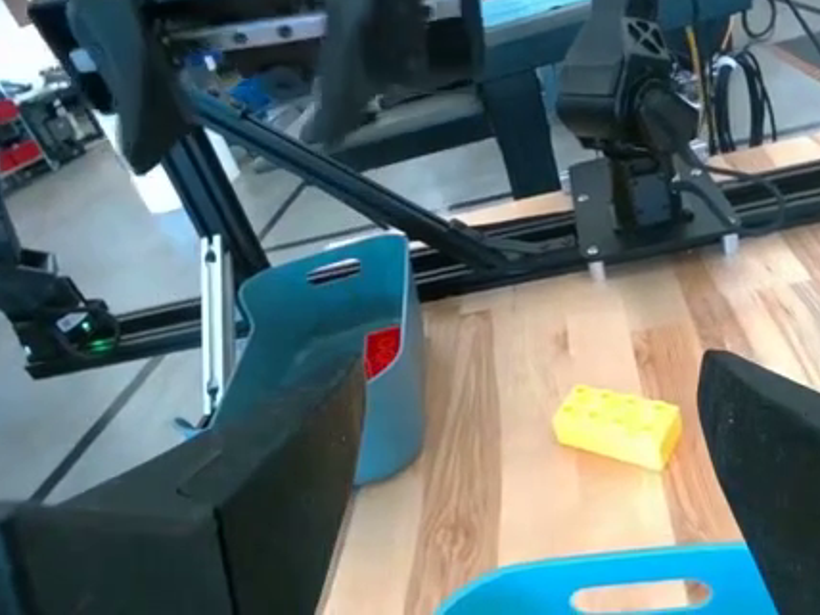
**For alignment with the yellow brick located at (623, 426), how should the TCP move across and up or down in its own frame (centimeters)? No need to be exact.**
7 cm to the right / 14 cm down

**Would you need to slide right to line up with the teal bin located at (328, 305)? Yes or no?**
no

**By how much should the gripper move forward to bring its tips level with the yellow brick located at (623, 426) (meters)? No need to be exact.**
approximately 0.19 m

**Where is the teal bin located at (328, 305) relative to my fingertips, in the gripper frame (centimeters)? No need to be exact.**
14 cm to the left / 15 cm down / 39 cm forward

